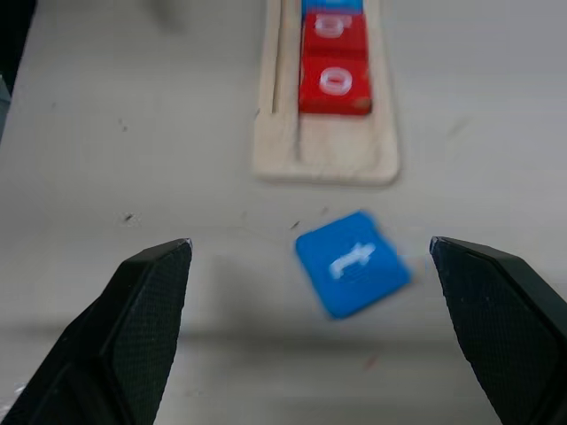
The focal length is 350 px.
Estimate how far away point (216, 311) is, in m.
0.116
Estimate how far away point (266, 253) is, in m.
0.127
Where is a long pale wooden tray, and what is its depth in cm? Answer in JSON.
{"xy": [307, 148], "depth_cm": 14.8}
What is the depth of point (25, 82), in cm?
16.7
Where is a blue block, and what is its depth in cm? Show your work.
Pixel: (353, 266)
Edge pixels: (331, 223), (373, 301)
Size in pixels = sqrt((373 - 331)^2 + (301 - 223)^2) = 89 px
Actual size: about 3.1 cm
Depth = focal length * actual size / size in pixels = 350 * 3.1 / 89 = 12.2 cm
